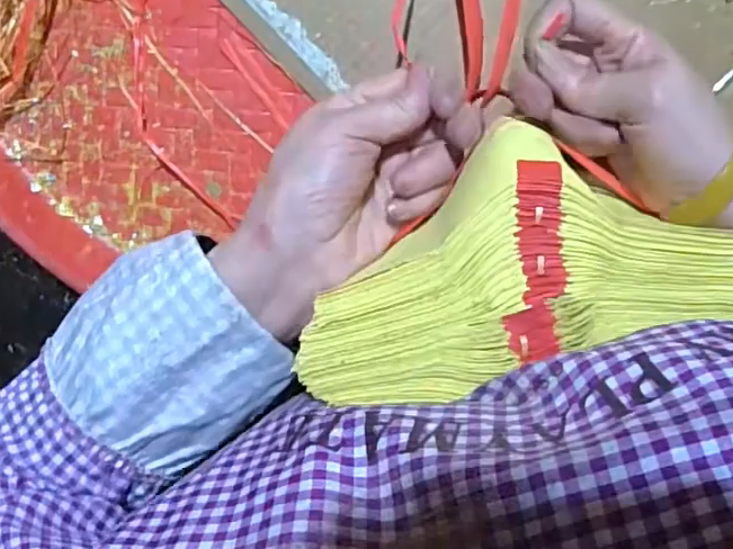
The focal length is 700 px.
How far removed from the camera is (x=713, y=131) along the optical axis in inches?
10.08

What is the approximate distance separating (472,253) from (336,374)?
2.87 inches

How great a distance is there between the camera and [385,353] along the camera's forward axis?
273 mm

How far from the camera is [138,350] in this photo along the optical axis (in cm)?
30.1

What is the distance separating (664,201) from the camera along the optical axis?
0.28 m

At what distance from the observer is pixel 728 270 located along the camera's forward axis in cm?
24.6

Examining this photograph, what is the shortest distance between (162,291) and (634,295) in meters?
0.20

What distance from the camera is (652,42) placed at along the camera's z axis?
0.897 ft

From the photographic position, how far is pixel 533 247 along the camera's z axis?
257mm

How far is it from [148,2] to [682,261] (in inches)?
12.74

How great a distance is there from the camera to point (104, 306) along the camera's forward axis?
314mm

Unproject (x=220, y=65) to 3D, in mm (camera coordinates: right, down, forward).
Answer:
(-85, -121, 385)

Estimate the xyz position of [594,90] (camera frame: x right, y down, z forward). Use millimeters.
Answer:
(98, -77, 278)

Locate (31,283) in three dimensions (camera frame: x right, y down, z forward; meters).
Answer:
(-0.231, 0.010, 0.443)

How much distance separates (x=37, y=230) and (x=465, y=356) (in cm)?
29.9

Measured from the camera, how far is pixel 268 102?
1.265ft
